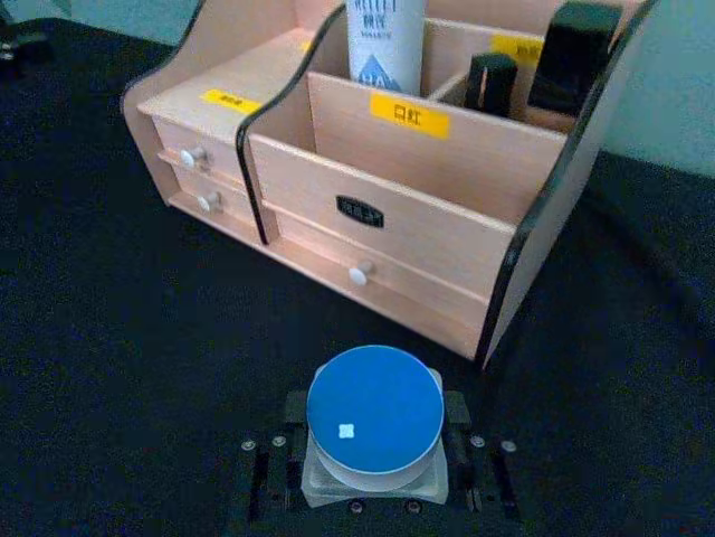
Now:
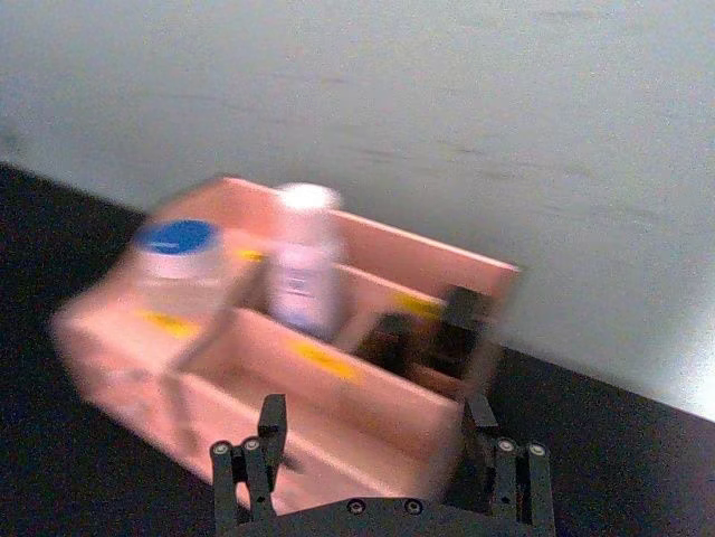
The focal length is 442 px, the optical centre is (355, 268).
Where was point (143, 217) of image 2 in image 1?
hidden
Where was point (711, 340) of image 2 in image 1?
out of view
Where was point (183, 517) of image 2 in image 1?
[266, 293]
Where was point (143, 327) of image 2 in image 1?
[210, 105]
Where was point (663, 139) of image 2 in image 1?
out of view
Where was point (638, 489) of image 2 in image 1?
out of view
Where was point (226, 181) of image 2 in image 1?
out of view
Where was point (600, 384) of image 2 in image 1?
out of view
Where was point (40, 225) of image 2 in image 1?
[102, 64]
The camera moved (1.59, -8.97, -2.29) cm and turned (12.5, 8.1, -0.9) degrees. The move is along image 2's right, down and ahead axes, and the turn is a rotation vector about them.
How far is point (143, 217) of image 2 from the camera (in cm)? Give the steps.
Same point in image 1: hidden, so can't triangulate
Depth by eye ≈ 61.8 cm
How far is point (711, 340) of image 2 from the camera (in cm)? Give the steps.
Same point in image 1: out of view, so can't triangulate
Depth by eye ≈ 36.5 cm
